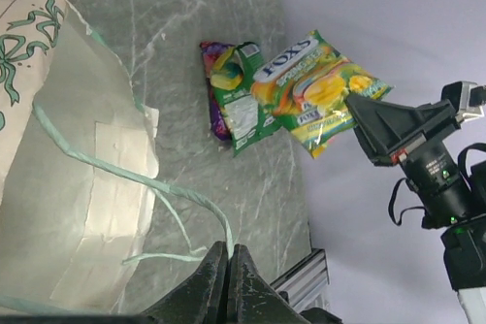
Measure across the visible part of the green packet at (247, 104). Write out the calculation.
Physical size ≈ 15.1 cm
Edges: (230, 48), (258, 140)
Apparent size = √((258 − 230)² + (140 − 48)²) = 96 px
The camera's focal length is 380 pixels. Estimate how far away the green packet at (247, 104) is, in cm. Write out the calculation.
Distance = focal length × physical size / apparent size = 380 × 15.1 / 96 = 59.8 cm
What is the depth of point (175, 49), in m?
0.548
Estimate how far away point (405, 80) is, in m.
0.715
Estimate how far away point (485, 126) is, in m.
0.661
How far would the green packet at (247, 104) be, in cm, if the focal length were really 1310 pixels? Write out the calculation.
Distance = focal length × physical size / apparent size = 1310 × 15.1 / 96 = 206.1 cm
